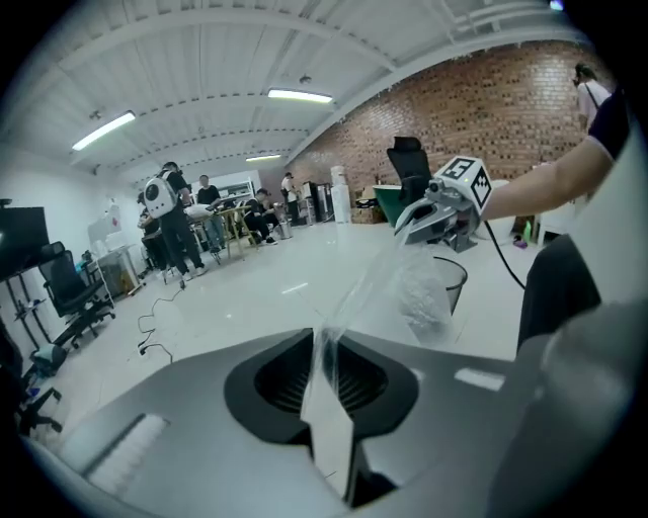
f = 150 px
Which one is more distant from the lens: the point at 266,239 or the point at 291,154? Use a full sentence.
Between the point at 266,239 and the point at 291,154, the greater distance from the camera belongs to the point at 291,154.
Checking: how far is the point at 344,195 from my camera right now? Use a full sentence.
The photo places the point at 344,195 at a depth of 10.6 feet.
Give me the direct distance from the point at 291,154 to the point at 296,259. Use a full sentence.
Taking depth into account, the point at 291,154 and the point at 296,259 are 17.6 feet apart.
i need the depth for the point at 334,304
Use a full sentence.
The camera is separated from the point at 334,304 by 2.6 feet.
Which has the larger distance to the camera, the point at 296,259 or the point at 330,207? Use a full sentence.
Of the point at 296,259 and the point at 330,207, the more distant from the viewpoint is the point at 330,207.
